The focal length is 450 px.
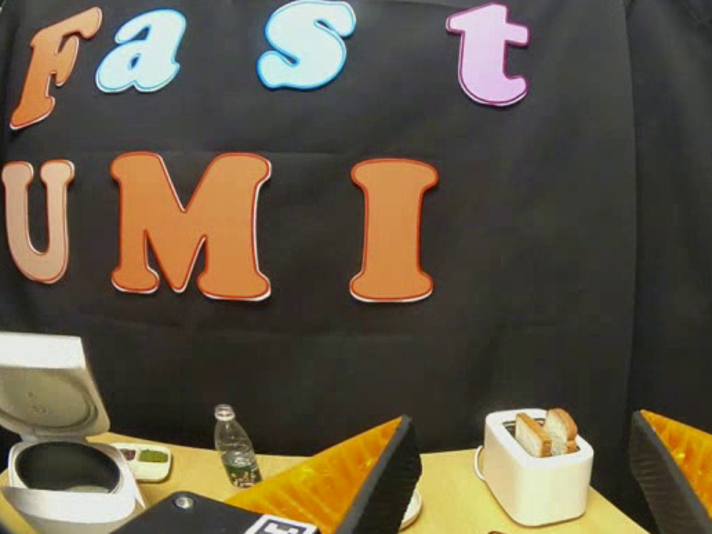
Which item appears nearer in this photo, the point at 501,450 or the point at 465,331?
the point at 501,450

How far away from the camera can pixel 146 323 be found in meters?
0.87

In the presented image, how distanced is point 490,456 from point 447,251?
451mm

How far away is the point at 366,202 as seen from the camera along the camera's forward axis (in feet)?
2.84

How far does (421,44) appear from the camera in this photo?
83.8 cm

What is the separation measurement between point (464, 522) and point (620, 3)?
1378mm

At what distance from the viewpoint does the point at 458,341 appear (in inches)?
35.13

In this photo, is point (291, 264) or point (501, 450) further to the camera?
point (291, 264)

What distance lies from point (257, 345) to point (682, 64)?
1.19 metres

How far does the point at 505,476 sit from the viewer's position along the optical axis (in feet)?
1.86

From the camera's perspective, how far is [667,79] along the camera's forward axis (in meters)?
0.77

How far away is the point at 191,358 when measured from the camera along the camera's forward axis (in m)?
0.89

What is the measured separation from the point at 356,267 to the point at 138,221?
0.48 metres

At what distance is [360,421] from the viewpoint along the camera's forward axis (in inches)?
35.70

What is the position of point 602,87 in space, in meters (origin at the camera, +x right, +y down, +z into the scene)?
(0.554, -0.484, 0.847)

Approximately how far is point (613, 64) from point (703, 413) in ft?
3.16

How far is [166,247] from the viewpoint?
858mm

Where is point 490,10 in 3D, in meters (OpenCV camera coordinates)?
(0.257, -0.657, 0.818)

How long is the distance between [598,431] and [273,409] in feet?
2.47

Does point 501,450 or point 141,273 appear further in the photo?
point 141,273

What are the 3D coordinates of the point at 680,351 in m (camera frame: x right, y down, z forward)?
(0.657, 0.226, 0.738)
